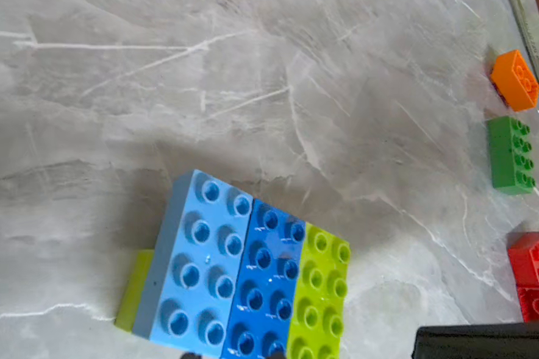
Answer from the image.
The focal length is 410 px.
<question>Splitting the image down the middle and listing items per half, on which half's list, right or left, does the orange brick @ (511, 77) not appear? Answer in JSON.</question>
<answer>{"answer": "left"}</answer>
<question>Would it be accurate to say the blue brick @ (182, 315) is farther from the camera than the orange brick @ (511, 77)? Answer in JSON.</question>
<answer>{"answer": "no"}</answer>
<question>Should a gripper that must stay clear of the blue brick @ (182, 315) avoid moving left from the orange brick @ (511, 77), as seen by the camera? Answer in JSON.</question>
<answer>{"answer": "yes"}</answer>
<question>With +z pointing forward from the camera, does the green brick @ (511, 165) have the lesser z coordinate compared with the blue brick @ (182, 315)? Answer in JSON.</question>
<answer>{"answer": "no"}</answer>
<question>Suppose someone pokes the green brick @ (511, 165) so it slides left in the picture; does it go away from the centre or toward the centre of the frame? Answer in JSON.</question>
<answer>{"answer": "toward the centre"}</answer>
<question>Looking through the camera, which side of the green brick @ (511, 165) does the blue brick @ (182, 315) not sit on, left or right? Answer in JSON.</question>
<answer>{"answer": "right"}</answer>
